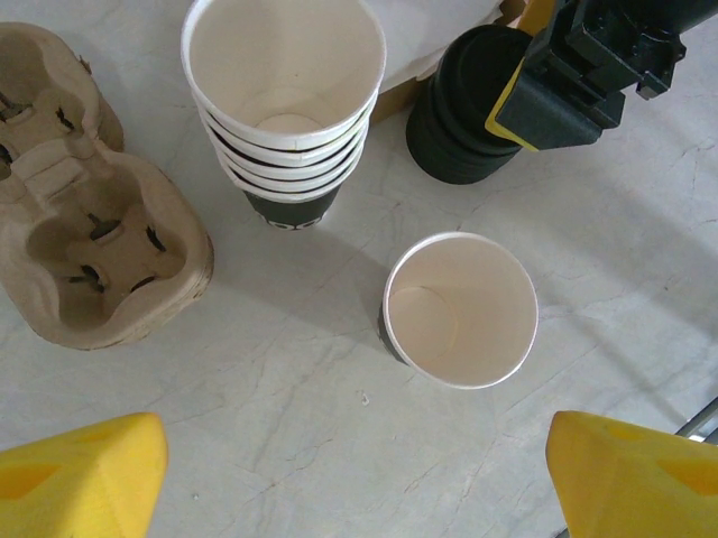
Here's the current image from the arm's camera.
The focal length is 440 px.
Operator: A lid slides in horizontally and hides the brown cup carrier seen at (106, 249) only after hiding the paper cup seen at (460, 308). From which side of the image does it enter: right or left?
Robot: right
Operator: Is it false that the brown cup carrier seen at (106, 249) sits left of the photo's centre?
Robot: no
